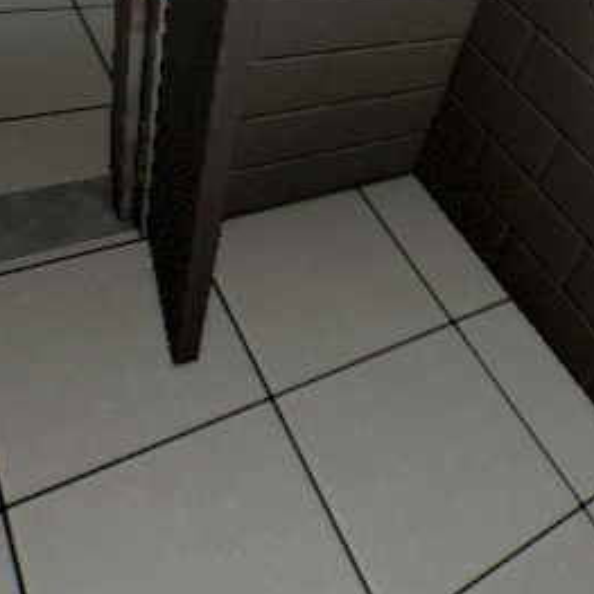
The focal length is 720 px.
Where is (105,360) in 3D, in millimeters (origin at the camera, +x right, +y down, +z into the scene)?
(-379, 108, 1653)

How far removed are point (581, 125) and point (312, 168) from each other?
0.72 meters

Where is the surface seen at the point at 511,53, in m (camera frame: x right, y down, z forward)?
(0.52, -0.59, 1.63)

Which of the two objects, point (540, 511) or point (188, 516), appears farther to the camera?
point (540, 511)

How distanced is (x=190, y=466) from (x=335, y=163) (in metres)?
0.83

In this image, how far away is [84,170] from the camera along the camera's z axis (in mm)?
1953

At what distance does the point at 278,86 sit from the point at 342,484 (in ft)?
2.79

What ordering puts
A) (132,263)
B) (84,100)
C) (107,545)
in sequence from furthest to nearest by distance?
1. (84,100)
2. (132,263)
3. (107,545)

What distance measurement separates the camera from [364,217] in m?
2.02

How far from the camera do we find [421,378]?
1.74 meters

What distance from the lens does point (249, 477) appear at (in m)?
1.55

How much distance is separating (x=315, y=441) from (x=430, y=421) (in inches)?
10.3

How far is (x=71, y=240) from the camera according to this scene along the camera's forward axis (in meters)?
1.81

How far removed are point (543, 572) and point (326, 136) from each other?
42.6 inches

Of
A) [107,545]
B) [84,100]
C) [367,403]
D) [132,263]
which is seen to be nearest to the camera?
[107,545]

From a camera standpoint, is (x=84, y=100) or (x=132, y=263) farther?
(x=84, y=100)

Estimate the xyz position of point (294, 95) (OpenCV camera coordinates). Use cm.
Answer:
(-1, -47, 167)

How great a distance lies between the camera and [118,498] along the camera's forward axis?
4.92 ft

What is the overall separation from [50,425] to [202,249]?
0.46 meters

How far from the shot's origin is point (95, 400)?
5.25 ft

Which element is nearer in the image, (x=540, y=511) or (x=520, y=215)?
(x=540, y=511)

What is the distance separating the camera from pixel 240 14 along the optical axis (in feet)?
3.18

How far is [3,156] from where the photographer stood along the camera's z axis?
1936 mm
